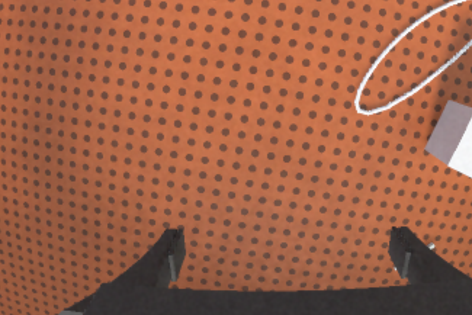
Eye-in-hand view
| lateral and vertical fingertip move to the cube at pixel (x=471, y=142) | Right: 14.9 centimeters and up: 1.9 centimeters |
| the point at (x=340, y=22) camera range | 30.3 centimeters |
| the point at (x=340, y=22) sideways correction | Right: 4.9 centimeters |
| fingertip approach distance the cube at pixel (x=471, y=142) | 10.6 centimeters |
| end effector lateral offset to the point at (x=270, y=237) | Left: 0.7 centimeters |
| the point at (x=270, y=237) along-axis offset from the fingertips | 15.1 centimeters |
